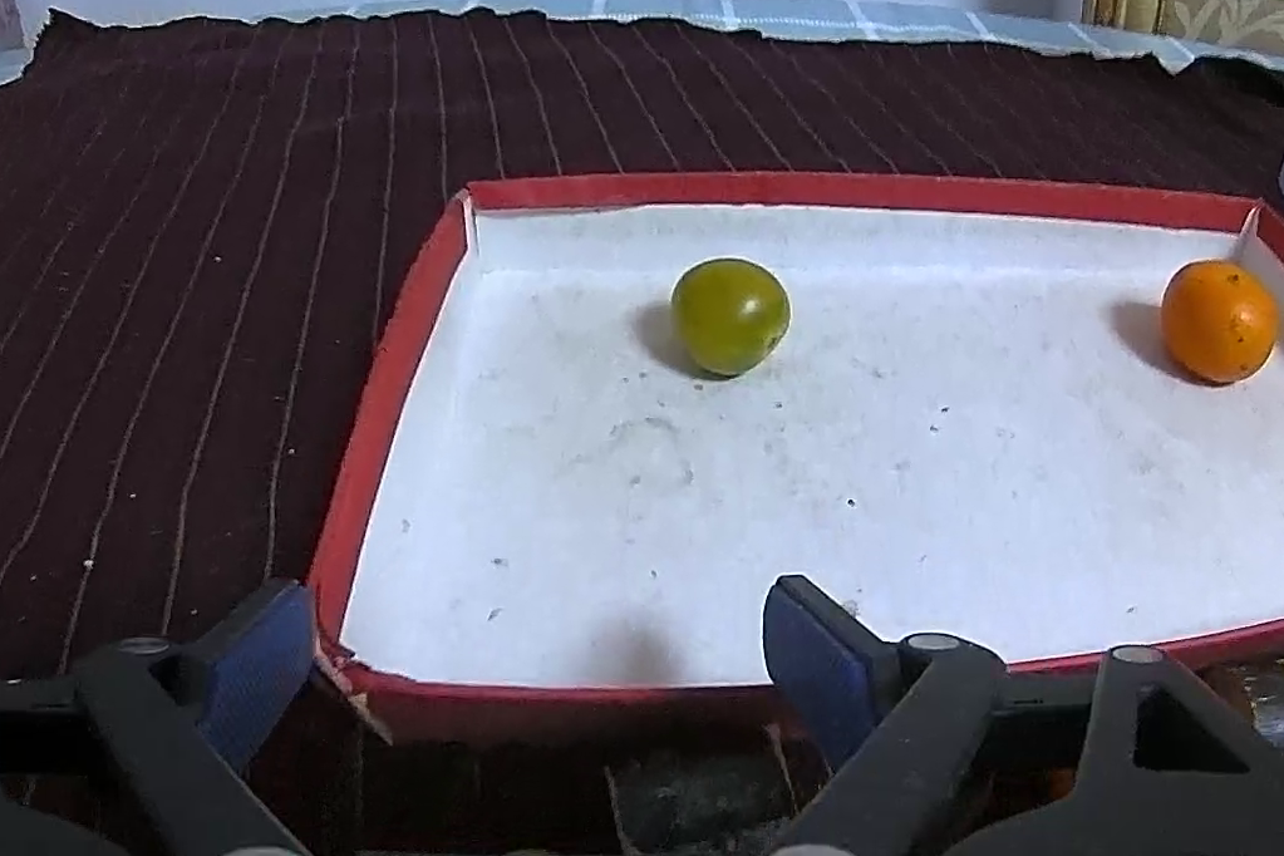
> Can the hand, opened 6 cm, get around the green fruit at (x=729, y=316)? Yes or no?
yes
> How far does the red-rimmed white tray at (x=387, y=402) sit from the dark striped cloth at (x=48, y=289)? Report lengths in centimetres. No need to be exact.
20 cm
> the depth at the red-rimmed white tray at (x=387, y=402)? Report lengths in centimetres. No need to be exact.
23 cm
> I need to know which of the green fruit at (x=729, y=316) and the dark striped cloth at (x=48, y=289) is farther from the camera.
the dark striped cloth
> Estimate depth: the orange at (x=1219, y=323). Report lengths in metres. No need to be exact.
0.24 m
